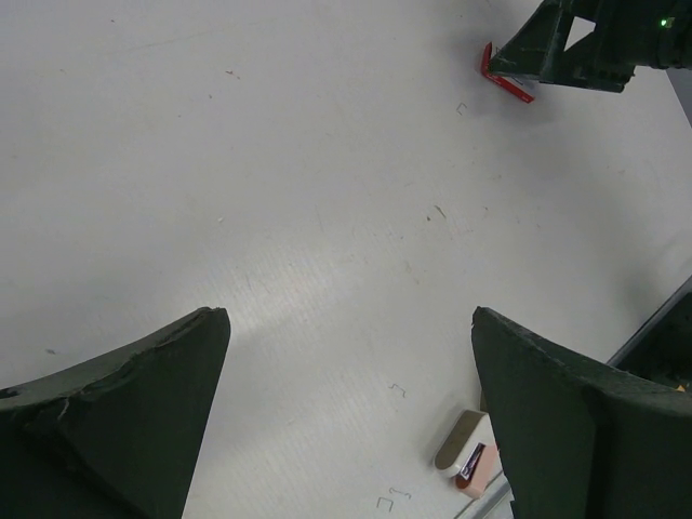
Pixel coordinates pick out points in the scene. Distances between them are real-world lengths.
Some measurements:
[request] Straight-line distance, the spot at pixel (88, 105) to the spot at pixel (253, 413)?
[reply] 9.6 in
[request] Can you tell how much farther the camera is from the spot at pixel (653, 152) than from the spot at pixel (88, 105)?
[reply] 10.7 in
[request] Work out how far the spot at pixel (237, 396) is from the spot at pixel (474, 501).
[reply] 9.1 in
[request] Is it more than 9 in from the camera to the spot at pixel (474, 501)? (Y/N)
[reply] Y
[request] Checking: how far is the spot at pixel (237, 396) from my camera right now?
[reply] 11.8 in
